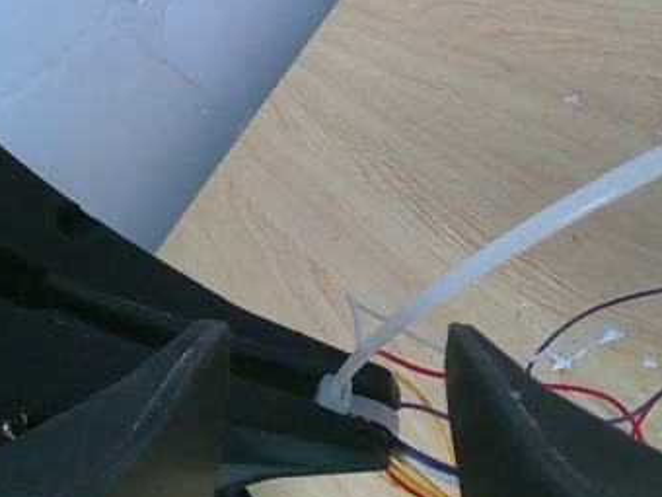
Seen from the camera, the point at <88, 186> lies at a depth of 693 millimeters.
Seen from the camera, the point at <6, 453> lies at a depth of 84 millimeters.
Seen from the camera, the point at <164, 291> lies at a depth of 161 millimeters.
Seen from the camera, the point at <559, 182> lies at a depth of 429 millimeters.
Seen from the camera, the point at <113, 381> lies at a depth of 149 millimeters.
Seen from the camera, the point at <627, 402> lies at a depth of 350 millimeters.
